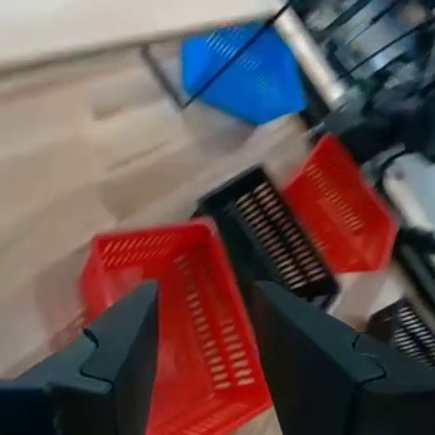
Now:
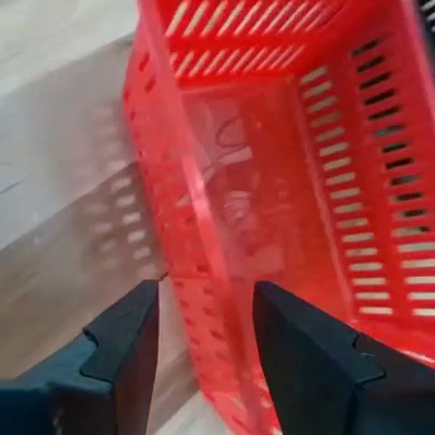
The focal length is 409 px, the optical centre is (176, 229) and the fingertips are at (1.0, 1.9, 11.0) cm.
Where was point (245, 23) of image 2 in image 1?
[141, 242]
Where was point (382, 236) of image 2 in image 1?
[219, 342]
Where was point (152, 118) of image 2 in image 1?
[95, 287]
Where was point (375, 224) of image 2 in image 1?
[215, 335]
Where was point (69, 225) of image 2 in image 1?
[52, 345]
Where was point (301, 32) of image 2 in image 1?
[167, 243]
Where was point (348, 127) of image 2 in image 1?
[197, 284]
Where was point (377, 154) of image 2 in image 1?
[212, 297]
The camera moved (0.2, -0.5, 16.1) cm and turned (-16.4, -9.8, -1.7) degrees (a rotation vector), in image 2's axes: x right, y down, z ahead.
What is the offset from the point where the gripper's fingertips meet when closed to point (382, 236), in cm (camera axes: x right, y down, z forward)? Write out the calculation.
In image 1: (219, 342)
Lens distortion: small
With the camera's turn undone = (219, 342) rotated by (16.4, 9.8, 1.7) degrees = (288, 226)
Disparity in x = 288 − 382 = -94 px
Pixels from centre = 288 − 176 = 112 px
Depth = (focal length × move right − pixels from centre × move ahead) ÷ disparity = (409 × 0.2 − 112 × 16.1) ÷ (-94) = (81.8 − 1803.2) ÷ (-94) = -1721.4 ÷ (-94) = 18.3 cm
Right of the camera = (x − centre x) × depth ÷ focal length = (382 − 176) × 18.3 ÷ 409 = 9.2 cm
Down from the camera = (y − centre y) × depth ÷ focal length = (236 − 229) × 18.3 ÷ 409 = 0.3 cm
Offset = (right, down, depth) − fingertips = (9.2, 0.3, 18.3) − (1.0, 1.9, 11.0) = (8.2, -1.6, 7.3) cm
Would closing now pinch that exact spot? no
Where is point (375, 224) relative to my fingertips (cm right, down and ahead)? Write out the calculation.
In image 1: (215, 335)
Lens distortion: small
With the camera's turn undone = (215, 335) rotated by (16.4, 9.8, 1.7) degrees = (284, 219)
Disparity in x = 284 − 375 = -91 px
Pixels from centre = 284 − 176 = 108 px
Depth = (focal length × move right − pixels from centre × move ahead) ÷ disparity = (409 × 0.2 − 108 × 16.1) ÷ (-91) = (81.8 − 1738.8) ÷ (-91) = -1657 ÷ (-91) = 18.2 cm
Right of the camera = (x − centre x) × depth ÷ focal length = (375 − 176) × 18.2 ÷ 409 = 8.9 cm
Down from the camera = (y − centre y) × depth ÷ focal length = (224 − 229) × 18.2 ÷ 409 = -0.2 cm
Offset = (right, down, depth) − fingertips = (8.9, -0.2, 18.2) − (1.0, 1.9, 11.0) = (7.9, -2.1, 7.2) cm
Would closing now pinch that exact spot? no
